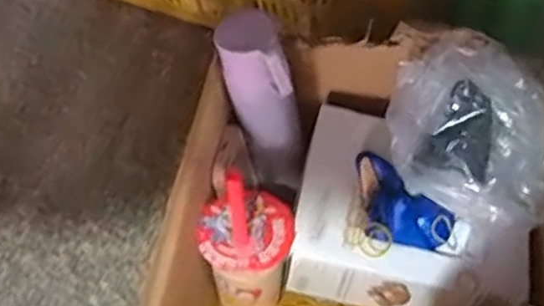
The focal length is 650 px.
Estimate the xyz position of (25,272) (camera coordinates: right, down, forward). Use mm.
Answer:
(-297, 145, 799)

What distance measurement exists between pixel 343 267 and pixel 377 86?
20.2cm

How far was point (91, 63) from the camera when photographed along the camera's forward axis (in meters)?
0.96

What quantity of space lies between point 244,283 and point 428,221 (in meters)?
0.18

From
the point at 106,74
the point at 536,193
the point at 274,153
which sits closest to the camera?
the point at 536,193

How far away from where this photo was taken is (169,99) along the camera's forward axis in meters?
0.91

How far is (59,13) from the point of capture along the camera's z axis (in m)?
1.02

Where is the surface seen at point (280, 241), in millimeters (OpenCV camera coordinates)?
(8, 81, 596)

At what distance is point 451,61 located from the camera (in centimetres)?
58.9

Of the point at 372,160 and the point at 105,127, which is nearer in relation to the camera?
the point at 372,160

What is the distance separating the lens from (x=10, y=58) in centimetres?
98.8

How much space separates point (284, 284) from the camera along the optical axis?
0.66m

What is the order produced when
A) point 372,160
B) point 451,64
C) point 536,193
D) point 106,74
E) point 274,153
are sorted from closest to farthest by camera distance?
point 536,193
point 451,64
point 372,160
point 274,153
point 106,74

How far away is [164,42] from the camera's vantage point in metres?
0.97

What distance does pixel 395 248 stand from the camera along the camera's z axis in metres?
0.60

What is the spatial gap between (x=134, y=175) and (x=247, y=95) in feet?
0.96

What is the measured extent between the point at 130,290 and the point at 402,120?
38.6cm

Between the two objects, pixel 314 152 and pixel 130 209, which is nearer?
pixel 314 152

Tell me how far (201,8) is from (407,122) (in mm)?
469

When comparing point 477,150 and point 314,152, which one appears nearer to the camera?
point 477,150

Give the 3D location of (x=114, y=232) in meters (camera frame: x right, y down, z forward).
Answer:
(-0.196, 0.098, 0.816)

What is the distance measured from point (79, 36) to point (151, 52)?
12.5cm

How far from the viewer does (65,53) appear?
977 mm
